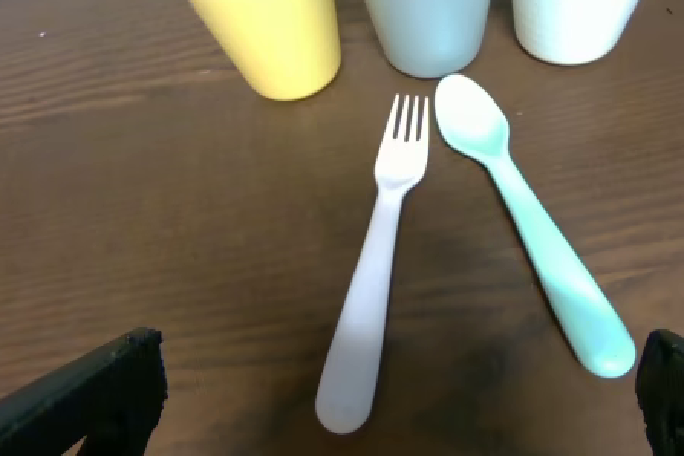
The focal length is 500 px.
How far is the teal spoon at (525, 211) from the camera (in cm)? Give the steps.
Real span ≈ 16.5 cm
Edge pixels: (444, 78), (624, 373)
Apparent span = √((624 - 444)² + (373 - 78)²) = 346 px
Depth = focal length × real span / apparent span = 500 × 16.5 / 346 = 23.8 cm
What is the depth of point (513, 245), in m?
0.222
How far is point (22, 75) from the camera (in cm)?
33.5
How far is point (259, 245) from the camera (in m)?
0.239
